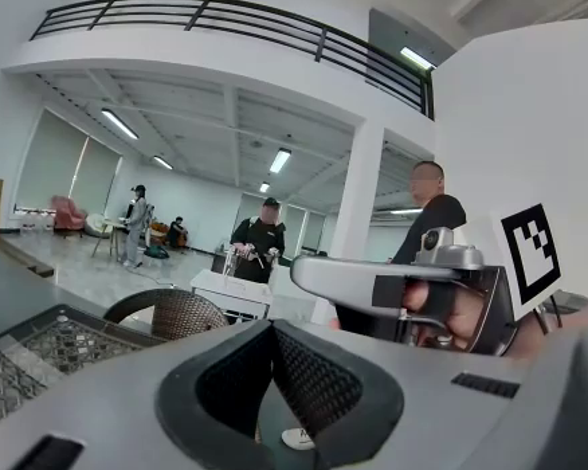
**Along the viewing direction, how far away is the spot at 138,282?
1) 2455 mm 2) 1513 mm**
1) 2455 mm

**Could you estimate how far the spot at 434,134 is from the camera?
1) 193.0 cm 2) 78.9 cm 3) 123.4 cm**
1) 193.0 cm

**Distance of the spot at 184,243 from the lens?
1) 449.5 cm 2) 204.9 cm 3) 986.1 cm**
1) 449.5 cm

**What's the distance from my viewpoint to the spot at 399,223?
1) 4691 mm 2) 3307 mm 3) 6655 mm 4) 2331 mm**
1) 4691 mm

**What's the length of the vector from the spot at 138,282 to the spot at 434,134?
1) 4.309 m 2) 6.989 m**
1) 4.309 m

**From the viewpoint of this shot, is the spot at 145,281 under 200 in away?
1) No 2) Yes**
2) Yes

